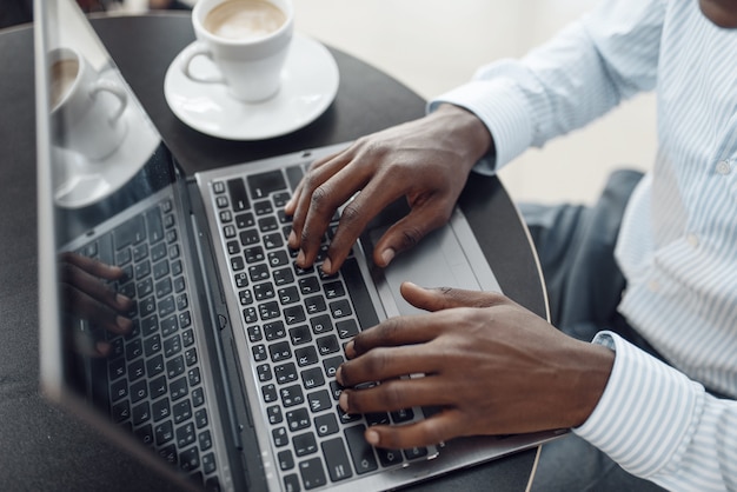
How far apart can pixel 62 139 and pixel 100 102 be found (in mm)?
123

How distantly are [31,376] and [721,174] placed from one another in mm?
750

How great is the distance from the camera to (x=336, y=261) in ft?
2.38

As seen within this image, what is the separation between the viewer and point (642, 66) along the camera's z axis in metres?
0.90

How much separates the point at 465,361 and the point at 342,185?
0.78ft

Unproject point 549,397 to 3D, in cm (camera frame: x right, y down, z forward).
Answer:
(16, 14, 63)

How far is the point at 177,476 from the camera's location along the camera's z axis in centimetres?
53

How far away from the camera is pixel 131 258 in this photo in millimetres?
652

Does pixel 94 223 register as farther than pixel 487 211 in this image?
No

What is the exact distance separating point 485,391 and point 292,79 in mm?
503

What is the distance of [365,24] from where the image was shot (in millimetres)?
1927

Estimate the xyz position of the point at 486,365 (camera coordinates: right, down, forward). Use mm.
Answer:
(107, 108, 629)

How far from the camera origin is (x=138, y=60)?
95 cm

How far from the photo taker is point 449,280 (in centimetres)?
74

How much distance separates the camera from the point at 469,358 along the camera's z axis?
2.05 feet

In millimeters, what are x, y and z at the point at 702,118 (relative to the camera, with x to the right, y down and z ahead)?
(376, -144, 788)

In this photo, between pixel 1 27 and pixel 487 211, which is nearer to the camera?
pixel 487 211

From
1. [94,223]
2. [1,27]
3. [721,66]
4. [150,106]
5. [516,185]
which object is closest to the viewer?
[94,223]

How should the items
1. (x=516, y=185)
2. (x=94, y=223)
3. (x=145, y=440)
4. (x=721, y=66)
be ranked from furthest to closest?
(x=516, y=185), (x=721, y=66), (x=94, y=223), (x=145, y=440)

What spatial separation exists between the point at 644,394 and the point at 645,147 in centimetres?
118

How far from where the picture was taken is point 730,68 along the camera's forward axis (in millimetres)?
747

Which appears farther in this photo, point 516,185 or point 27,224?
point 516,185

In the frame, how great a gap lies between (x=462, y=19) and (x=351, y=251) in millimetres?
1353
